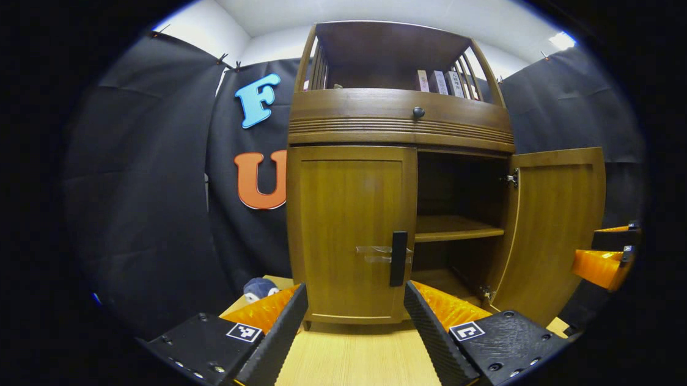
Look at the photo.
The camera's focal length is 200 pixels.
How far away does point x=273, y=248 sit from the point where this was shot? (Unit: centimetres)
Point x=273, y=248 is at a depth of 83.1 centimetres.

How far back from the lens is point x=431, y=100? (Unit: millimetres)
Measured from the camera, point x=431, y=100 is 361 millimetres away.

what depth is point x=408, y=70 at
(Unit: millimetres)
Point x=408, y=70 is at a depth of 643 millimetres.

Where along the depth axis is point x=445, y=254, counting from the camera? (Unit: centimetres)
Along the camera's viewing axis, point x=445, y=254 is 69.1 centimetres out.

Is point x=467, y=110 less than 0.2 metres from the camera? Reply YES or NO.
NO

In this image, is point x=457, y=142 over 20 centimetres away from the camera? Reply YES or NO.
YES

